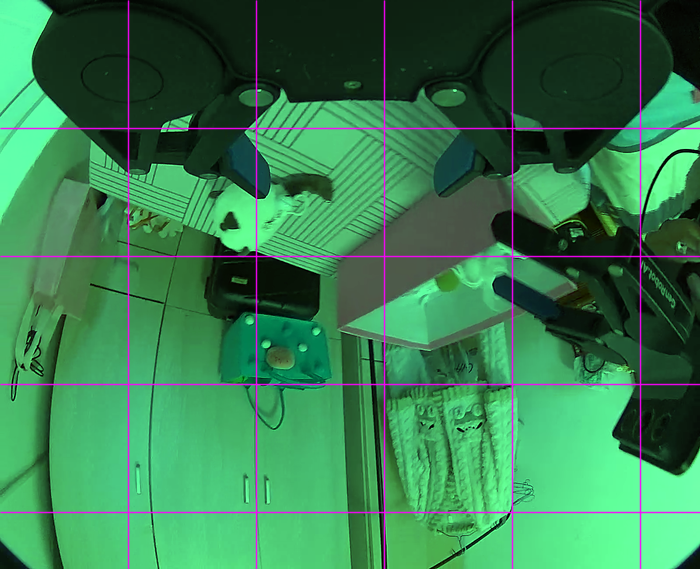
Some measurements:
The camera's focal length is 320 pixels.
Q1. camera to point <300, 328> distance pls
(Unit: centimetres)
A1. The depth of point <300, 328> is 102.8 cm.

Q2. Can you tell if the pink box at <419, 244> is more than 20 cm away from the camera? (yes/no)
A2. Yes.

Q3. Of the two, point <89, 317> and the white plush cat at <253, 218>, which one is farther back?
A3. Comparing the white plush cat at <253, 218> and point <89, 317>, the more distant object is point <89, 317>.

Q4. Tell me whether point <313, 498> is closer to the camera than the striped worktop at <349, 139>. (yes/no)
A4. No.

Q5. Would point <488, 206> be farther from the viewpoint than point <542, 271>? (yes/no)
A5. No.

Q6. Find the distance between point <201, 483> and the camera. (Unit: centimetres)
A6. The camera sees point <201, 483> at a depth of 77.1 cm.

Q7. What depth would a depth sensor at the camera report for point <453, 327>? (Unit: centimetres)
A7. Seen from the camera, point <453, 327> lies at a depth of 53.7 cm.

